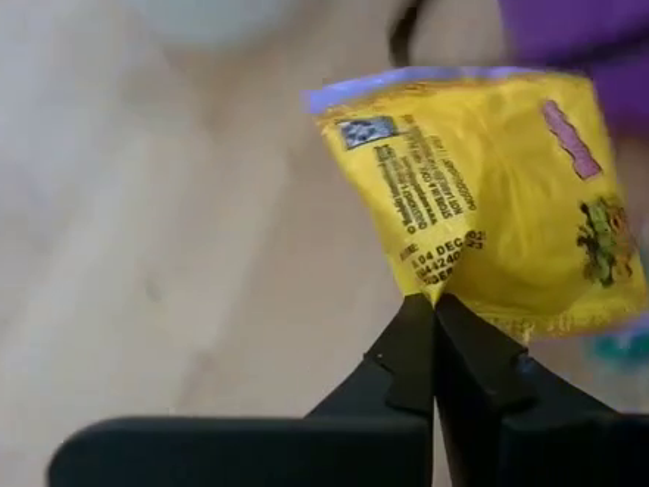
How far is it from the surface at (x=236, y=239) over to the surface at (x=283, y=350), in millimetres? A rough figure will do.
Approximately 58 millimetres
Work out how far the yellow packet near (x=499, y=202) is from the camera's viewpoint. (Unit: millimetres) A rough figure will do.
Approximately 103 millimetres
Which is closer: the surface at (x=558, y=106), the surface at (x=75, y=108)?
The surface at (x=558, y=106)
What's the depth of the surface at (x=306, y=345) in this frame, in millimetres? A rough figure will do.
Approximately 190 millimetres
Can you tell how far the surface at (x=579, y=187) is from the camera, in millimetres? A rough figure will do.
Approximately 108 millimetres
